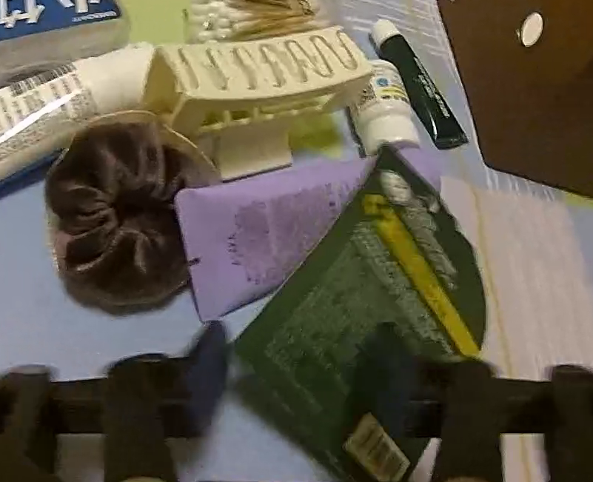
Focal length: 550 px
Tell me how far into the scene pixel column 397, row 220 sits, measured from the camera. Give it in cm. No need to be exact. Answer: 19cm
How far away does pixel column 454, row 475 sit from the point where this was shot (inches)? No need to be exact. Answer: 3in
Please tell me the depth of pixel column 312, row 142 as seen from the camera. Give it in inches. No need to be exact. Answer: 9in
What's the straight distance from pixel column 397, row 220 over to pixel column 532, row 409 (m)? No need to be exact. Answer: 0.10m
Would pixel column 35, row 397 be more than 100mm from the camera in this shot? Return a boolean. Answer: false
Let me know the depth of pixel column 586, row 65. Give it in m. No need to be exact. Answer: 0.21m
